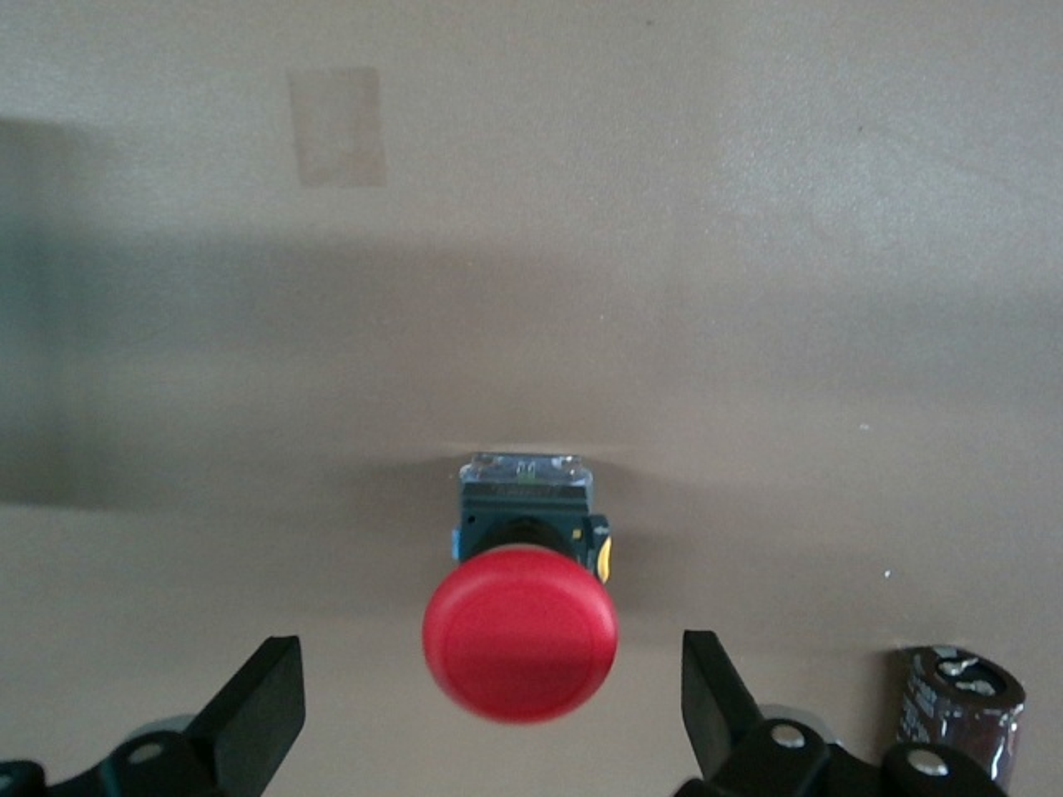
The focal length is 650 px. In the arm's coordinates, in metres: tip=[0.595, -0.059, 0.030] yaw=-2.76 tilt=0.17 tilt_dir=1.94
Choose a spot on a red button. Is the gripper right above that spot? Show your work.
Red button: pixel (519, 635)
Where the gripper would land: (504, 569)
Error right in the picture ≈ 0.007 m
Error up in the picture ≈ 0.027 m, ignoring height (the point only appears below the landing spot because of the viewpoint)
Picture right, in the arm's axes = (cos(yaw), sin(yaw)) = (cos(-2.76), sin(-2.76)) = (-0.928, -0.372)
Picture up, in the arm's axes = (-sin(yaw), cos(yaw)) = (0.372, -0.928)
Move = error right × picture right + error up × picture up = 0.007 × (-0.928, -0.372) + 0.027 × (0.372, -0.928) = (0.004, -0.028) m
Goal = tip + move = (0.595, -0.059) + (0.004, -0.028) = (0.599, -0.087) m
Distance to move = √(0.004² + (-0.028)²) = 0.028 m
Lined up (within 0.02 m)? 0.028 ≥ 0.02, so no
